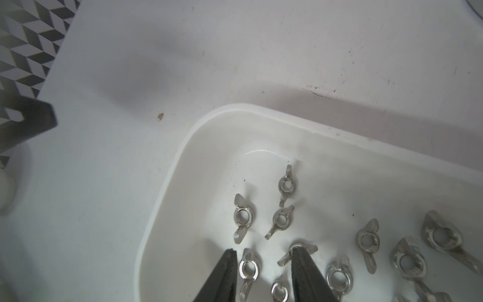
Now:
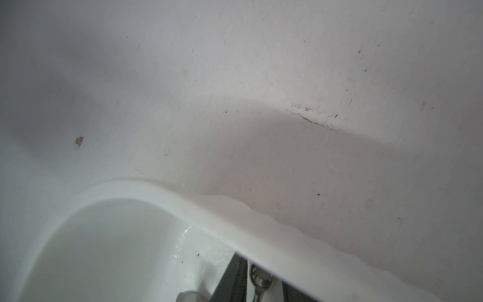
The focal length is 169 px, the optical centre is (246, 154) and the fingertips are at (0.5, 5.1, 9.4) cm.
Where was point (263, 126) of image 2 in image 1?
[287, 99]
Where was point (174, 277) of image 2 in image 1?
[228, 195]
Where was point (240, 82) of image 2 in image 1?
[272, 73]
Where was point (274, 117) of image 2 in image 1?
[295, 93]
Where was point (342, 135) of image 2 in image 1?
[338, 102]
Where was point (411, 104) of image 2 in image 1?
[380, 82]
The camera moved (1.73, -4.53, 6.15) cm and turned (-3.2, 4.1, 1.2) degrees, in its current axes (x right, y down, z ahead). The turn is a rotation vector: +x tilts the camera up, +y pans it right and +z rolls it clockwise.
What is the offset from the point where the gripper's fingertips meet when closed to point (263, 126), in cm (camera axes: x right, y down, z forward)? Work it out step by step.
In image 1: (287, 99)
Lens distortion: small, but non-square pixels can throw off triangulation
Estimated depth: about 10.9 cm
Right of the camera = (x - centre x) * depth / focal length = (263 - 246) * 10.9 / 169 = 1.1 cm
Down from the camera = (y - centre y) * depth / focal length = (126 - 154) * 10.9 / 169 = -1.8 cm
Offset = (right, down, depth) - fingertips = (1.1, -1.8, 10.9) - (0.5, 5.1, 9.4) = (0.6, -6.9, 1.5) cm
Between the fingers? no
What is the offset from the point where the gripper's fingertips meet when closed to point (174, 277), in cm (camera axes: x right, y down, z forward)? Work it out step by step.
In image 1: (228, 195)
Lens distortion: small
Corrected for the turn = (228, 195) rotated by (3.2, -4.1, -1.2) degrees = (217, 186)
Parallax in y = 186 - 277 = -91 px
Pixels from centre = 186 - 154 = 32 px
Depth = (focal length * move down - pixels from centre * move ahead) / parallax = (169 * (-4.53) - 32 * 6.15) / (-91) = (-765.57 - 196.8) / (-91) = -962.37 / (-91) = 10.6 cm
Right of the camera: about -4.5 cm
Down from the camera: about 7.2 cm
Offset = (right, down, depth) - fingertips = (-4.5, 7.2, 10.6) - (0.5, 5.1, 9.4) = (-5.0, 2.1, 1.2) cm
Between the fingers? no
